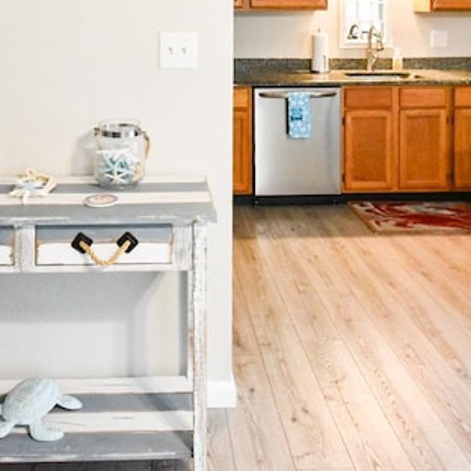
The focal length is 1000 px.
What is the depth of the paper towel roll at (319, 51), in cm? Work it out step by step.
Edge pixels: (320, 28), (319, 73)
Physical size ~ 31.3 cm
Size in the image = sqrt((320 - 319)**2 + (73 - 28)**2) = 45 px
Distance = focal length * physical size / size in the image = 1000 * 31.3 / 45 = 695.6 cm
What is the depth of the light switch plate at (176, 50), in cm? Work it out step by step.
Edge pixels: (158, 50), (198, 50)
Physical size ~ 11.9 cm
Size in the image = 198 - 158 = 40 px
Distance = focal length * physical size / size in the image = 1000 * 11.9 / 40 = 297.5 cm
